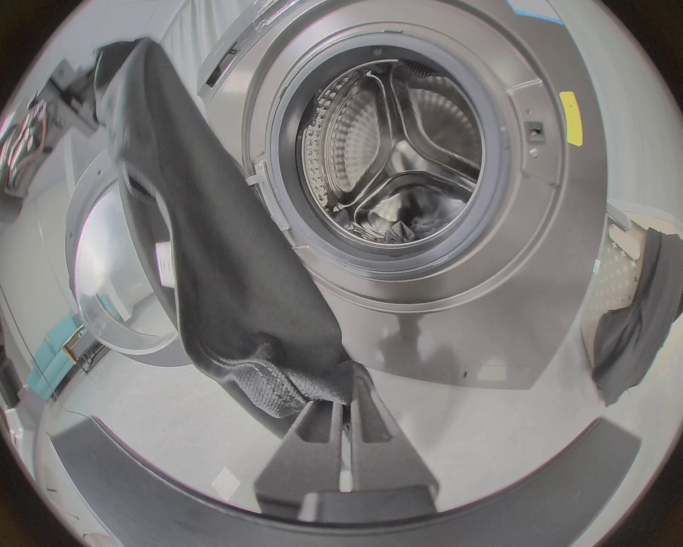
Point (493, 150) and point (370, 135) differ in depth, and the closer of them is point (493, 150).
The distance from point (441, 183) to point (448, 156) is 7.1 centimeters.
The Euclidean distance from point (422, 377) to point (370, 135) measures 61.9 centimeters.
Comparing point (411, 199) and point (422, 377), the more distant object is point (411, 199).
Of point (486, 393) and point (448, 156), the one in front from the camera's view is point (486, 393).
